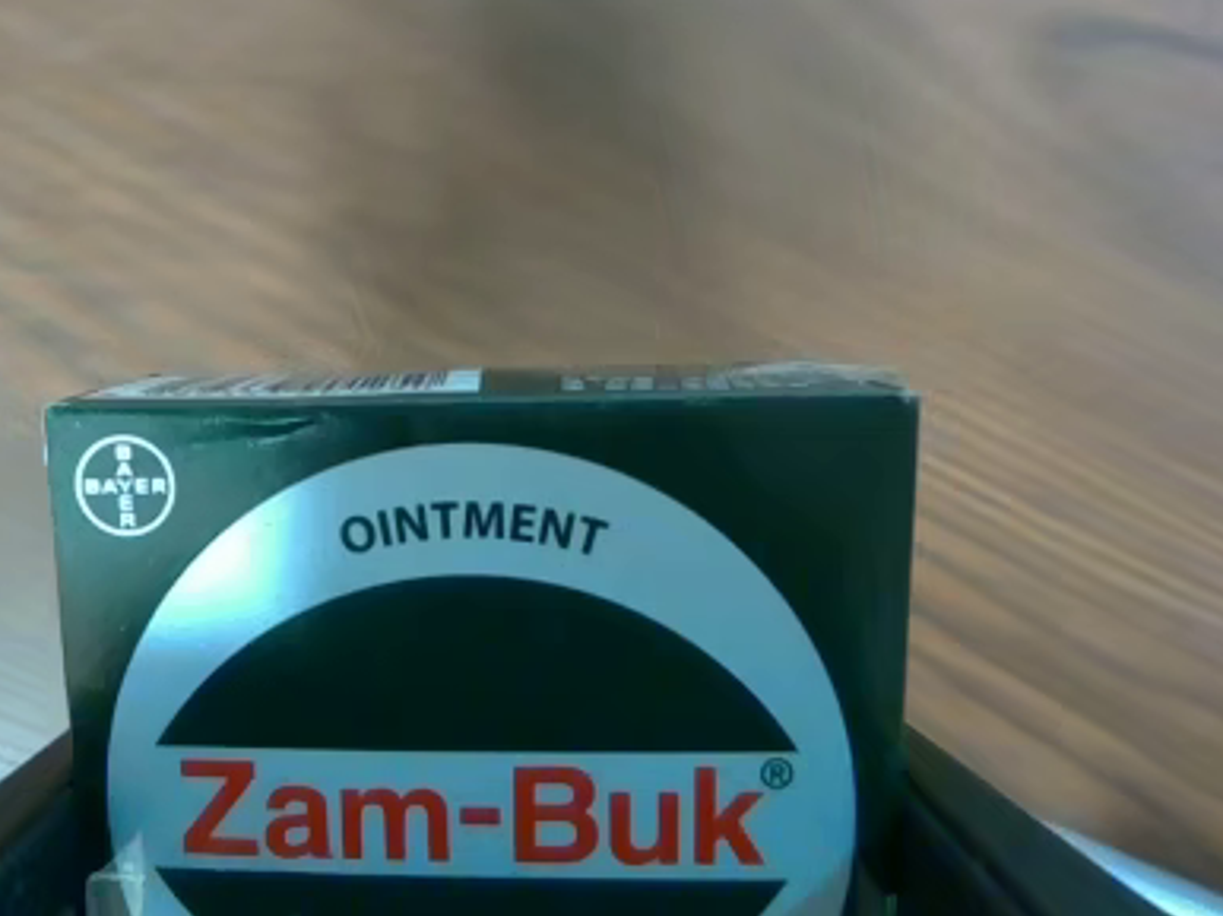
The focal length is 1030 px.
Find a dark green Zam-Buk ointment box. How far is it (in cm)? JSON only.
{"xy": [486, 610], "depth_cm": 7.4}
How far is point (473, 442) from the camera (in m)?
0.073
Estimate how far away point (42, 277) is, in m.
0.275
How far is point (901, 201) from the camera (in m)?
0.338
